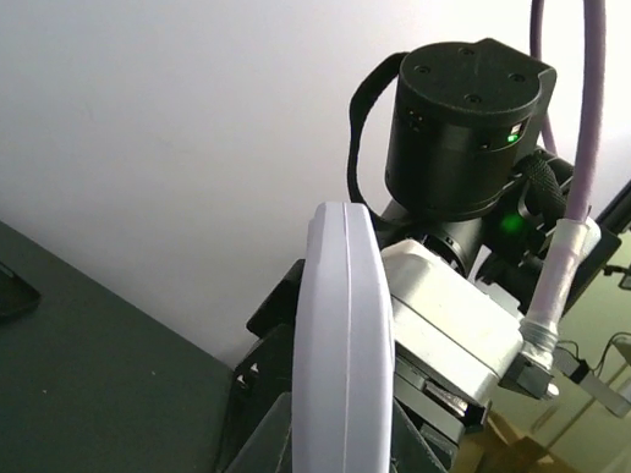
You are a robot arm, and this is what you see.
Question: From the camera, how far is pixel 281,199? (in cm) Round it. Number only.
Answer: 70

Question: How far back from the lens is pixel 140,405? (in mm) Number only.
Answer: 496

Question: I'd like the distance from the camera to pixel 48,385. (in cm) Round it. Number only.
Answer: 44

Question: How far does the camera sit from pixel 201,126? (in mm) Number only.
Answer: 675

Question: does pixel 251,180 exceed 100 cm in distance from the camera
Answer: nope

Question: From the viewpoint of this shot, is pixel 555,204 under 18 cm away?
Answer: nope

